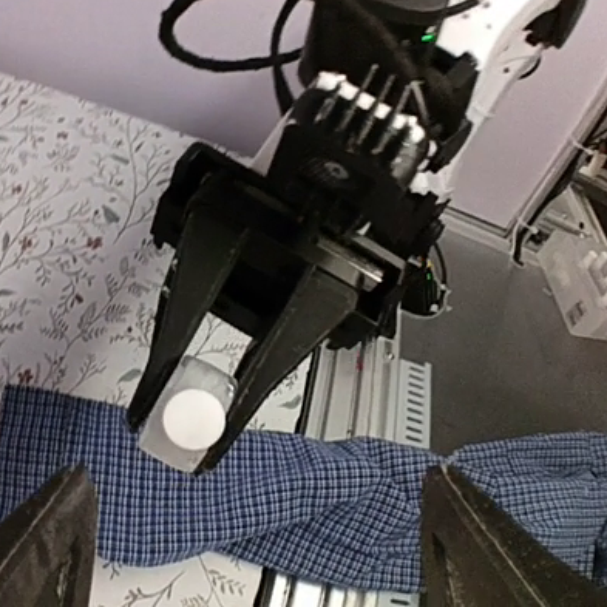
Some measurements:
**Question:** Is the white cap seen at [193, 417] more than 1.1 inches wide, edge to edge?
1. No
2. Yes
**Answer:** 1. No

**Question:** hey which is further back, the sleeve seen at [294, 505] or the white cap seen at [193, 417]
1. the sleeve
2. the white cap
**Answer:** 1. the sleeve

